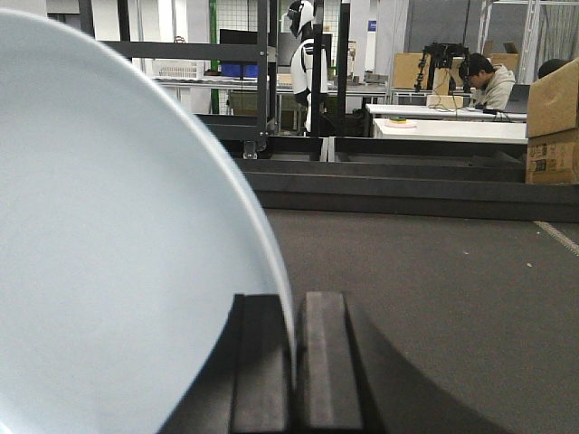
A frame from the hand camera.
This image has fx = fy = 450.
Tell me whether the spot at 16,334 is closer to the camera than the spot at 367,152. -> Yes.
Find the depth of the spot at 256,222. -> 11 centimetres.
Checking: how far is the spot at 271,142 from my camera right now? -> 195 centimetres.
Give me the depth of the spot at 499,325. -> 59 centimetres.
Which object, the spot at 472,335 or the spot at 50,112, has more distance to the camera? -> The spot at 472,335.
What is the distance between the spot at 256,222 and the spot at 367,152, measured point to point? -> 179 centimetres.
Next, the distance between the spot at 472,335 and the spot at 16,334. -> 55 centimetres.
